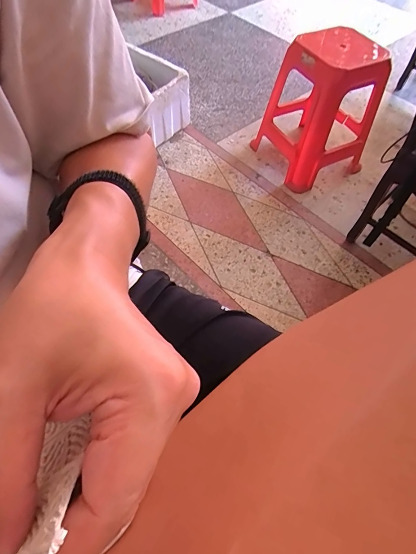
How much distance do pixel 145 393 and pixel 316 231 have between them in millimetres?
1191

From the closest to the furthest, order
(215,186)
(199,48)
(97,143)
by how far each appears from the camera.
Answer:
(97,143) → (215,186) → (199,48)

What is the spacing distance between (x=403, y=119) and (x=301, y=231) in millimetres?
828

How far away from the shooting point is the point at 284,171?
4.459 feet

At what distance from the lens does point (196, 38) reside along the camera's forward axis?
186.7 cm

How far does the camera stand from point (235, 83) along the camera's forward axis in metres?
1.676

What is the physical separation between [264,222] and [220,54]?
3.955 feet

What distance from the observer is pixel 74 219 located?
0.190 meters

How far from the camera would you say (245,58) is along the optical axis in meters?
1.756

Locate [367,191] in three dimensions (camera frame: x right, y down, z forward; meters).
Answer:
(0.638, -0.341, 1.302)

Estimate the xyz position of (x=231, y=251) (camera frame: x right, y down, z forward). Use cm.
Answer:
(8.6, -9.3, 119.1)

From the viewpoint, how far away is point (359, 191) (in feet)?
4.291

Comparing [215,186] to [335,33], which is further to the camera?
[215,186]

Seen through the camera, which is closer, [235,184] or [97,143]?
[97,143]

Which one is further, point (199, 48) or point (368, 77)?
point (199, 48)

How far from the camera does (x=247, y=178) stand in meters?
1.336

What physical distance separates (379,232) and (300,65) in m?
0.608

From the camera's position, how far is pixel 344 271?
1135 mm

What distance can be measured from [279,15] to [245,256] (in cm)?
171.6

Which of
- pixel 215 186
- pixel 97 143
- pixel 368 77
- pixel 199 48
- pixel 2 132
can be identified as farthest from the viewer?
pixel 199 48

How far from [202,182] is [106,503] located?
1.329 m

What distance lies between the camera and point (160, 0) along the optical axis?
1.949 meters

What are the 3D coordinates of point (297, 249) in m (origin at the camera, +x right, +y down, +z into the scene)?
(0.326, -0.099, 1.188)
